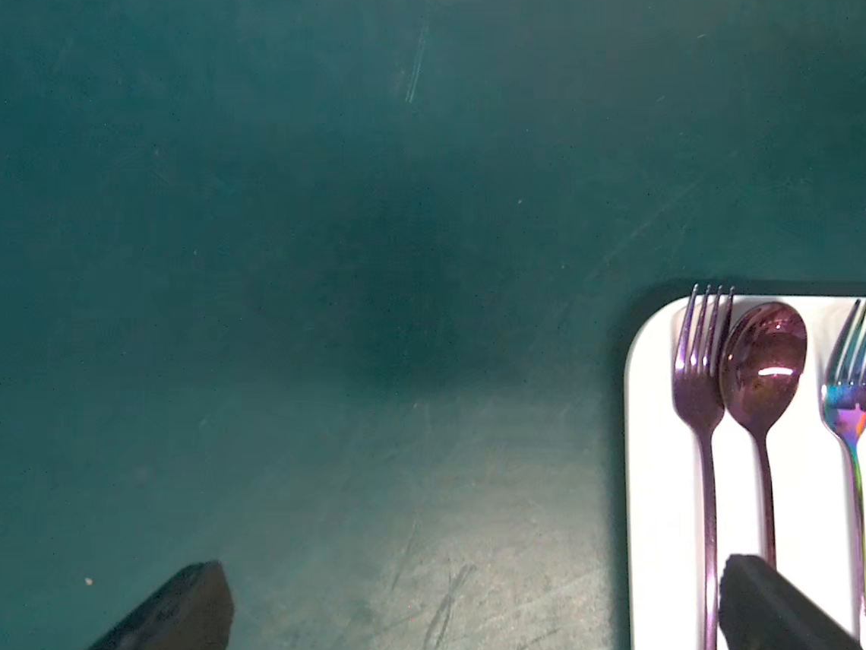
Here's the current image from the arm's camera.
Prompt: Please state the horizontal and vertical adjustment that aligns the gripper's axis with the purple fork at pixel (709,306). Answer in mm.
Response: It's 106 mm right and 31 mm down.

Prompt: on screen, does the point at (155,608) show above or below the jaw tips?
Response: The point at (155,608) appears below the jaw tips in the image.

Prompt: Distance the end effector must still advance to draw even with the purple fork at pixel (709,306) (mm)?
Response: Still 136 mm.

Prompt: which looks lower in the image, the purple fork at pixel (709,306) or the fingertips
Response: The fingertips are lower in the image.

